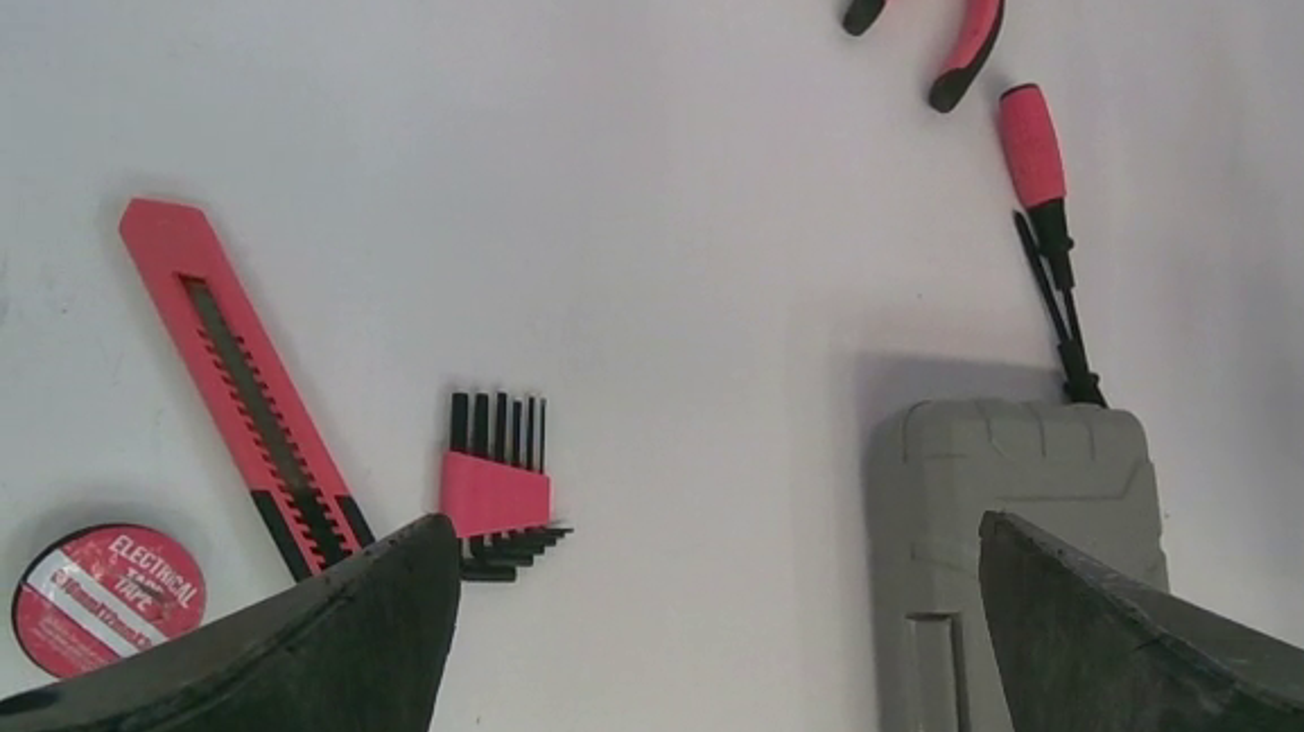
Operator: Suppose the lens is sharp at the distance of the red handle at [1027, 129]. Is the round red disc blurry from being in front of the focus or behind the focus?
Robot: In front of the focus
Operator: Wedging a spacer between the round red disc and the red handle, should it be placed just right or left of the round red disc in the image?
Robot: Right
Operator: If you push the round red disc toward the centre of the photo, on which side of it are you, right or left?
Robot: Left
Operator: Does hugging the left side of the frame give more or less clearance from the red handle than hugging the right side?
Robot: More
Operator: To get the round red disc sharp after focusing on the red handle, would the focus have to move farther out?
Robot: No
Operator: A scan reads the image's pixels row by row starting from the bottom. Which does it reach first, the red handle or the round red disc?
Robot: The round red disc
